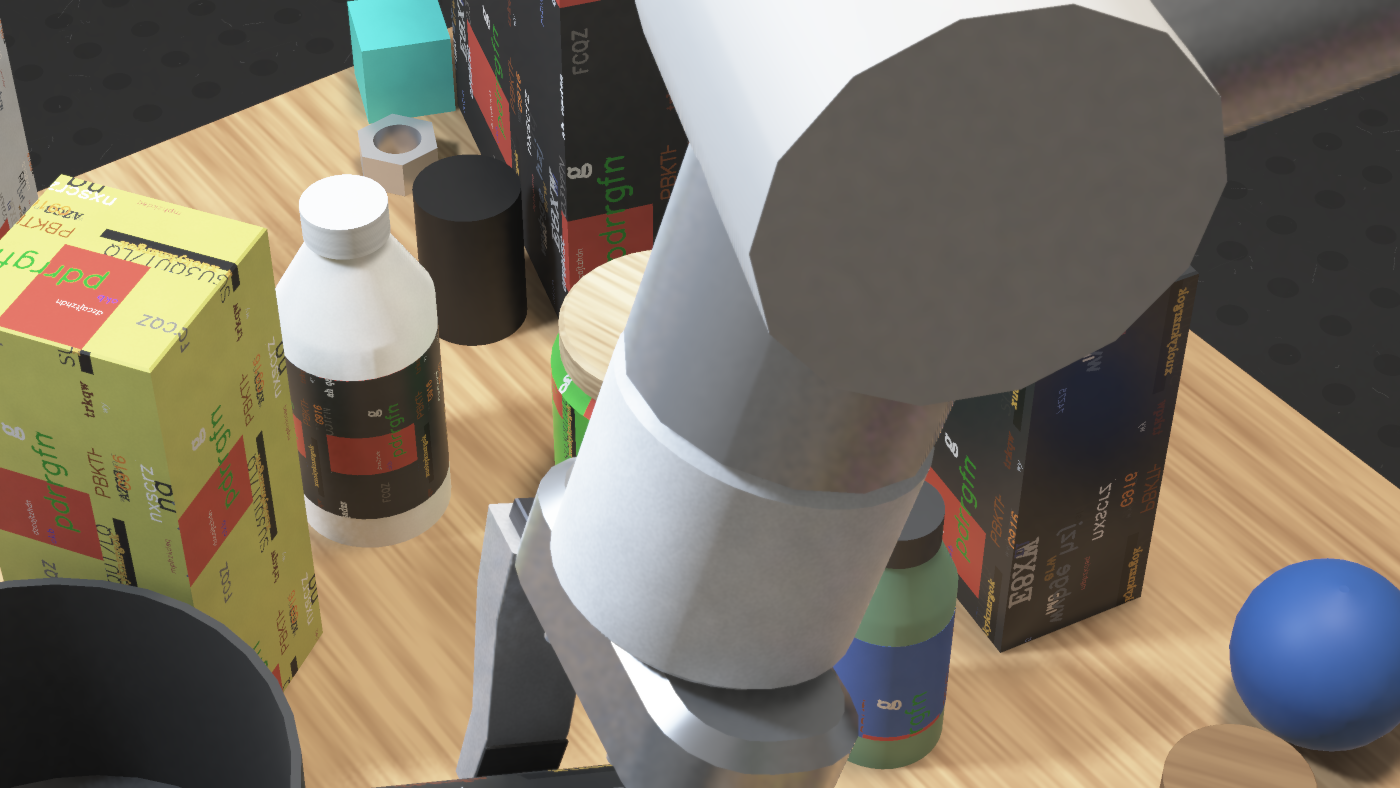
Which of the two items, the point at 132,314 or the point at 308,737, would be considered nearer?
the point at 132,314

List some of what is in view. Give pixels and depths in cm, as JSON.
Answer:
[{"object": "block", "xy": [401, 57], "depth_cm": 112.0}, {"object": "box", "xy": [153, 414], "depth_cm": 75.5}]

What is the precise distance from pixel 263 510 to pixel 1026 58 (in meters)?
0.503

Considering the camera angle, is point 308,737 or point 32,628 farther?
point 308,737

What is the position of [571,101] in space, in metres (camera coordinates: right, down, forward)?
(-0.047, -0.108, 0.949)

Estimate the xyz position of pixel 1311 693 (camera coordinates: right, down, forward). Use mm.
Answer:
(200, 98, 843)

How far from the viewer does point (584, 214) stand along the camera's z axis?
0.987 m

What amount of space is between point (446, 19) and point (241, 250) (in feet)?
5.298

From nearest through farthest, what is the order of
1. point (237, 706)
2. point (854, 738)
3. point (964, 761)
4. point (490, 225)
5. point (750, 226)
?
point (750, 226) → point (854, 738) → point (237, 706) → point (964, 761) → point (490, 225)

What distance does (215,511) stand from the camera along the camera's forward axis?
2.652ft

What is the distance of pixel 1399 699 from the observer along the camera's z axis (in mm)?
848

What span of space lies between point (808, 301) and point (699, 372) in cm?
4.3

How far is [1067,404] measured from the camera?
84.0 cm

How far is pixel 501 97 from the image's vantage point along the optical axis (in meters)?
1.053

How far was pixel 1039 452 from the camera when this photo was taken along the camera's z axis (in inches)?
33.43

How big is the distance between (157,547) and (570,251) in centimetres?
25.3

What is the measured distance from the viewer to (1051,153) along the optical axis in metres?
0.400

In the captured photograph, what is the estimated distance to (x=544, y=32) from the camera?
952mm
